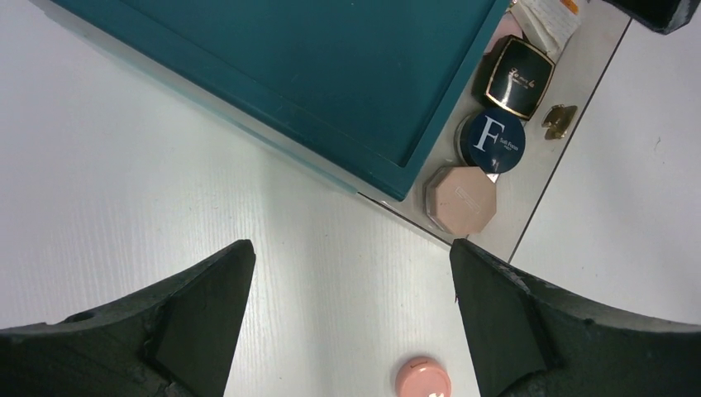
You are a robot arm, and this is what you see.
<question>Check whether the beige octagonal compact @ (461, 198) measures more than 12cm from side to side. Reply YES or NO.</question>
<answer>NO</answer>
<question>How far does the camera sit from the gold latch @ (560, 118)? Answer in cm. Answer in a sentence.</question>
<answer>Along the camera's viewing axis, the gold latch @ (560, 118) is 33.2cm out.</answer>
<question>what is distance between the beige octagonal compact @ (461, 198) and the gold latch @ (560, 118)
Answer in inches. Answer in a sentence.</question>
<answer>The actual distance between the beige octagonal compact @ (461, 198) and the gold latch @ (560, 118) is close to 4.7in.</answer>
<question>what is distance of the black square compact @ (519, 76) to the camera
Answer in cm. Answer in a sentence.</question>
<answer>Seen from the camera, the black square compact @ (519, 76) lies at a depth of 34.3cm.</answer>
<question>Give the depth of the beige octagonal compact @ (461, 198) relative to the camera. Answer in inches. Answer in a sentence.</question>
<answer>From where the picture was taken, the beige octagonal compact @ (461, 198) is about 13.1in away.</answer>
